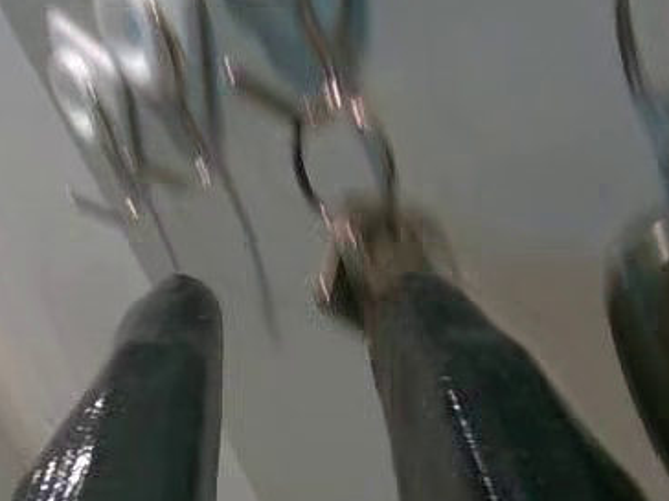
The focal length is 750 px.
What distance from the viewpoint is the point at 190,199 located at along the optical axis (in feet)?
0.655

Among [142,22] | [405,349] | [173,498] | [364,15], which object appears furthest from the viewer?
[142,22]

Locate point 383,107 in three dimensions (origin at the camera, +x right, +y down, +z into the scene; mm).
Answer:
(7, -22, 117)

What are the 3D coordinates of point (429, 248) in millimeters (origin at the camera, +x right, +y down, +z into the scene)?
(15, 0, 121)

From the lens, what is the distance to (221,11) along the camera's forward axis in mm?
141

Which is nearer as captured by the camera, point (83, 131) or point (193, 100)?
point (193, 100)

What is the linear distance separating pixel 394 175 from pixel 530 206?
0.025 metres

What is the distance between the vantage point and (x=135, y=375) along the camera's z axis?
7.0 cm

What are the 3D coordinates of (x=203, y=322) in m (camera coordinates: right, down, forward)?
(-0.015, 0.008, 0.085)

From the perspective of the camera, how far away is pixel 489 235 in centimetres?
11.1

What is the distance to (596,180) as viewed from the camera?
0.093 meters

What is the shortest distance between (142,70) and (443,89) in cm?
8.9

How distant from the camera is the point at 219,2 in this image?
0.140 m

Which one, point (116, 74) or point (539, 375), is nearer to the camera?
point (539, 375)

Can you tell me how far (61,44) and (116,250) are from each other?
9.5 centimetres

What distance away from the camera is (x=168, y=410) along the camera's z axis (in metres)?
0.066

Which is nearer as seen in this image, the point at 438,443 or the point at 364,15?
the point at 438,443

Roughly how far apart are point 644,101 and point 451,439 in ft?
0.138

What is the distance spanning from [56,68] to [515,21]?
0.162 m

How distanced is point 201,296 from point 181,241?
130 millimetres

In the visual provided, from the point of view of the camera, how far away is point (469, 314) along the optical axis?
0.292 ft

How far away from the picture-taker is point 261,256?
180mm

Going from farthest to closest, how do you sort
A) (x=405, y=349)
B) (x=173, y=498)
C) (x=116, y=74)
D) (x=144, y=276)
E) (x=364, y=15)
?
(x=144, y=276) > (x=116, y=74) > (x=364, y=15) > (x=405, y=349) > (x=173, y=498)
